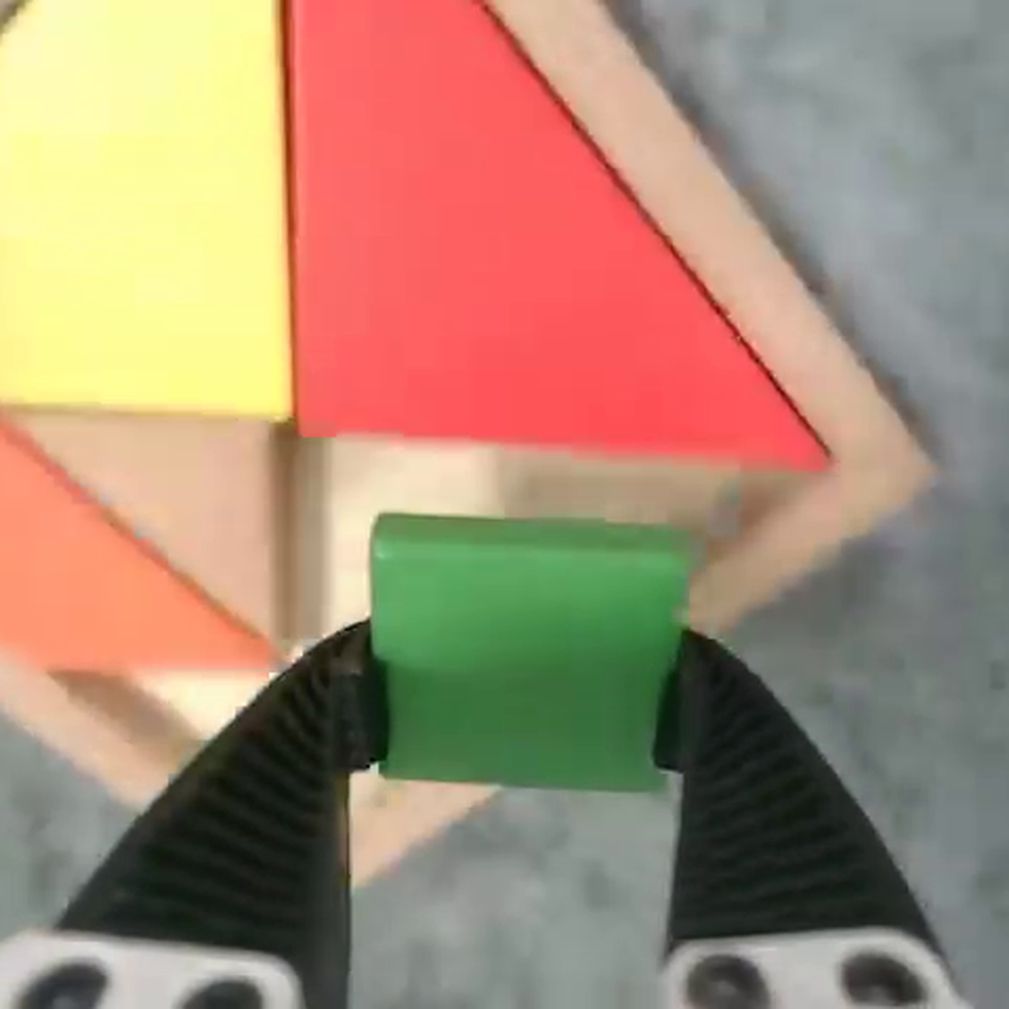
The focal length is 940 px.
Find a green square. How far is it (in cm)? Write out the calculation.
Location: (526, 635)
Endpoints: (375, 648), (674, 658)
Span in the image = sqrt((674 - 375)^2 + (658 - 648)^2) = 299 px
Real span: about 3.5 cm
Distance = focal length * real span / span in the image = 940 * 3.5 / 299 = 11.0 cm
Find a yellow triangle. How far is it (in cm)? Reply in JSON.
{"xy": [78, 230], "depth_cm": 10.9}
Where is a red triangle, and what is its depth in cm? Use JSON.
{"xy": [488, 295], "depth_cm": 11.3}
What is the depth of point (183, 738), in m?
0.143
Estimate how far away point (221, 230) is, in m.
0.109
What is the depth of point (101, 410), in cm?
11.7
